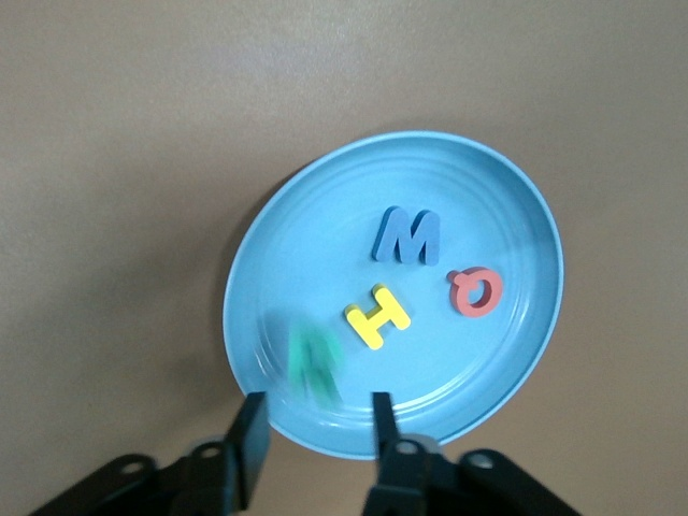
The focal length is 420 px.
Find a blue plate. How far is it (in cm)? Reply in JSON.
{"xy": [455, 366], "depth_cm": 27.5}
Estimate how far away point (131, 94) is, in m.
0.193
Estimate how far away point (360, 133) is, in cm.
22.2
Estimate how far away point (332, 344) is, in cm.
25.3
